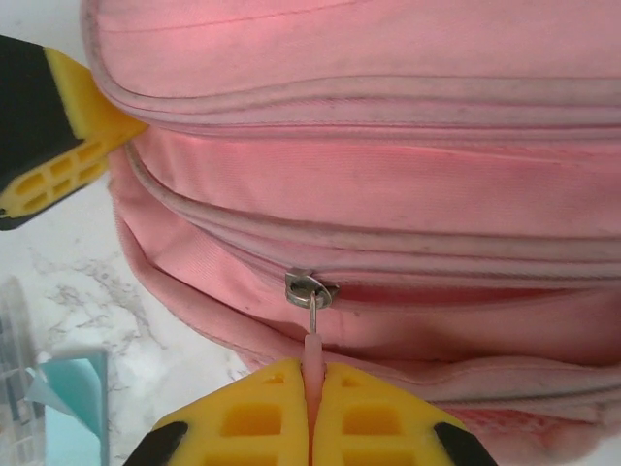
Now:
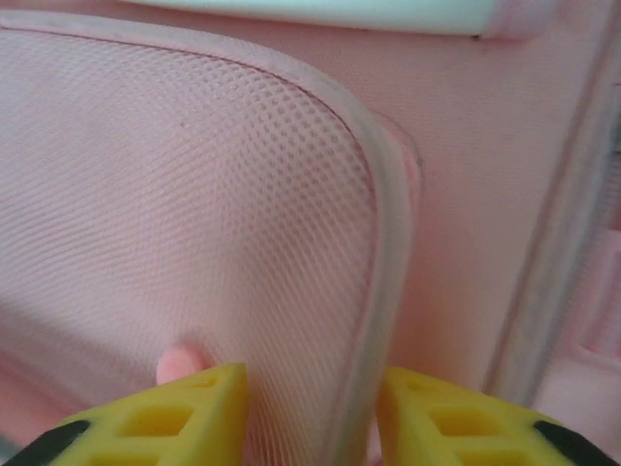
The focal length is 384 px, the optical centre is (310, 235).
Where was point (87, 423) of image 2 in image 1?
on the gripper
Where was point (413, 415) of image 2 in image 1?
on the gripper
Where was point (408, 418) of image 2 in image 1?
on the gripper
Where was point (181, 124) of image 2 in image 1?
out of view
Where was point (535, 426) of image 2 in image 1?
on the gripper
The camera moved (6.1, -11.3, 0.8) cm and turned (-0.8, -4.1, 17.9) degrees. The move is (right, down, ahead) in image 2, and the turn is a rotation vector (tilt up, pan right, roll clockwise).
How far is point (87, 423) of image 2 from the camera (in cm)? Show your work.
Match in image 1: it moves with the camera, so can't triangulate
Depth ≈ 6.3 cm
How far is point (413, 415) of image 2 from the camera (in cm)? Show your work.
Match in image 1: it moves with the camera, so can't triangulate
Depth ≈ 6.6 cm
